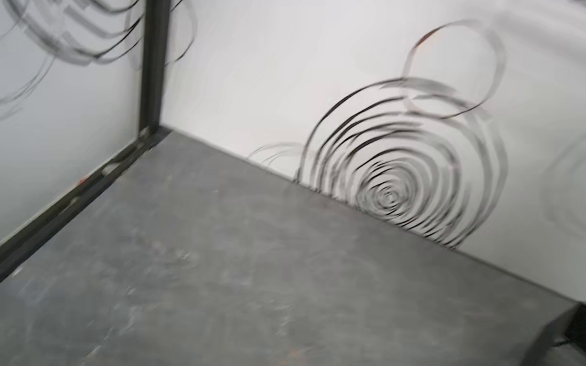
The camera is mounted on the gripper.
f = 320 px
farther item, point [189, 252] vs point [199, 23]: point [199, 23]
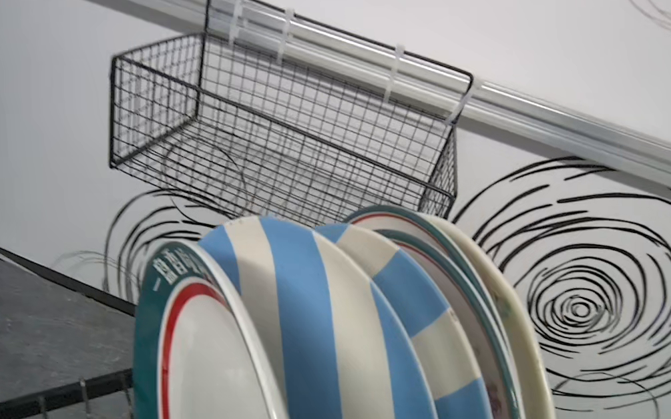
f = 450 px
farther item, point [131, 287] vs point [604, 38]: point [131, 287]
